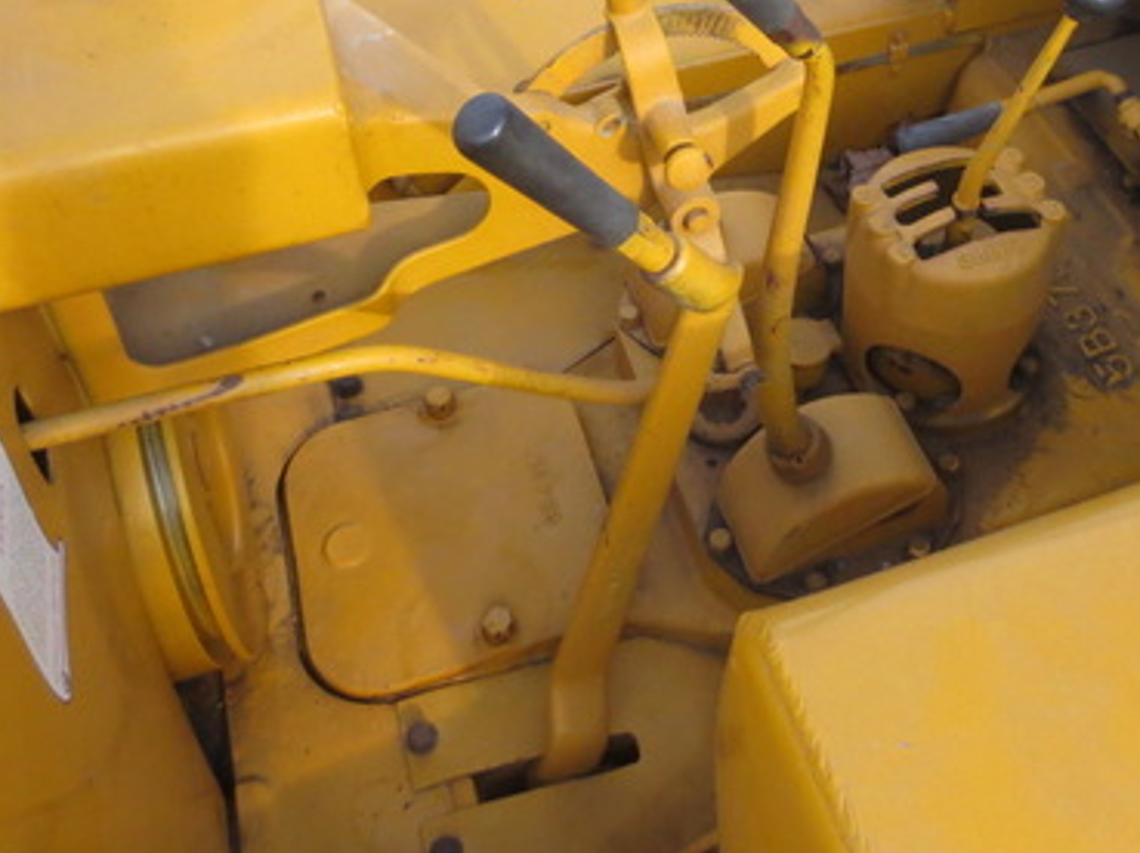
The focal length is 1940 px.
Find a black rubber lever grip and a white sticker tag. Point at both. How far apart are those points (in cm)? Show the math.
Black rubber lever grip: pixel (542, 168), depth ≈ 101.7 cm
White sticker tag: pixel (20, 564), depth ≈ 98.8 cm
Difference across the image ≈ 33.0 cm
Depth difference = 101.7 - 98.8 = 2.9 cm
Total distance = √(difference across the image² + depth difference²) = √(33.0² + 2.9²) = 33.1 cm
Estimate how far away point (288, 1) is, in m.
1.131
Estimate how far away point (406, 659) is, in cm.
145.0
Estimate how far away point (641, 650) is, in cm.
147.9
